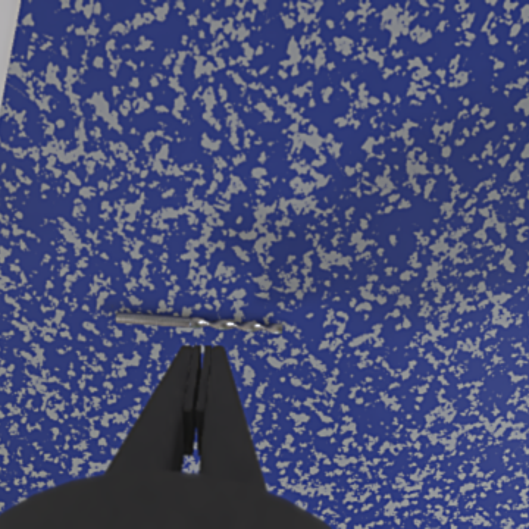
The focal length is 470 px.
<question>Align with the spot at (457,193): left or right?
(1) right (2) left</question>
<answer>1</answer>
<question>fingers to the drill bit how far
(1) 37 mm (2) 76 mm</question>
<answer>1</answer>
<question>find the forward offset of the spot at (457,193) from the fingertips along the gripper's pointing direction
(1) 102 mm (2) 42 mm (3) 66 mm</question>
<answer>2</answer>
